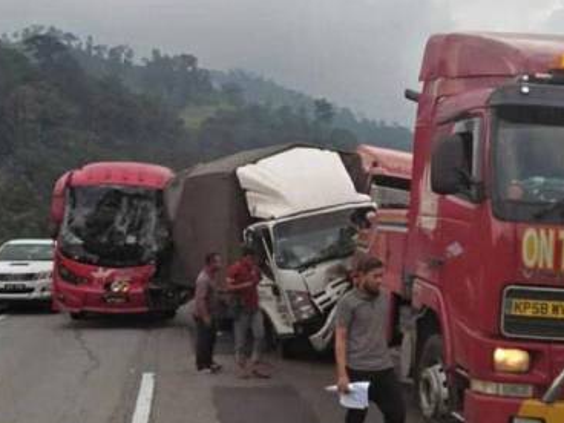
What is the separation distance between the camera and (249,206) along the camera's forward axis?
1448 centimetres

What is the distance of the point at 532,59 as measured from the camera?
7.64m

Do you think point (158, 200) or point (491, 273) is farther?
point (158, 200)

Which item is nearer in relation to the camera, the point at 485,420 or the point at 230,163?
the point at 485,420

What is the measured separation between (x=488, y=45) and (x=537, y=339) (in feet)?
9.30

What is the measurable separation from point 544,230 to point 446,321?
1165 millimetres

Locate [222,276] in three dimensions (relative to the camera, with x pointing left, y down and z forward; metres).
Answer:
(0.79, 0.88, 13.11)

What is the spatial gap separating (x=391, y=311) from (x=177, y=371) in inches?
132

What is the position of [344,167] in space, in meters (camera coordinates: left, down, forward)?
(-0.97, -0.68, 15.35)

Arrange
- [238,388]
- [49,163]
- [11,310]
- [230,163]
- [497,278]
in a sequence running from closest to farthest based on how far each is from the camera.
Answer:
1. [497,278]
2. [238,388]
3. [230,163]
4. [11,310]
5. [49,163]

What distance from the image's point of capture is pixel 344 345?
6.48 m

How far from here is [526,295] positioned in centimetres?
635

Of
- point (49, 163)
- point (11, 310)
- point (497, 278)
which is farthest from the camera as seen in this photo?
point (49, 163)

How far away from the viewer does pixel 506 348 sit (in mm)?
6385

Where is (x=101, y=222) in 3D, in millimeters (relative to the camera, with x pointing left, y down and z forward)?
(3278, 210, 17675)

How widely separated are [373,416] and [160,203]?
9640mm

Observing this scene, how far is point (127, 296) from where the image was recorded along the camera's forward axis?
17.0 meters

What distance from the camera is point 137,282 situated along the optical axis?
17158mm

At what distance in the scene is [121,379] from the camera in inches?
440

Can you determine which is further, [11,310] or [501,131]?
[11,310]

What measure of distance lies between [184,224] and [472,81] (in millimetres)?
8808

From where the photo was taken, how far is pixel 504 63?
25.9ft

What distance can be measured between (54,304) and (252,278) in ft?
25.4
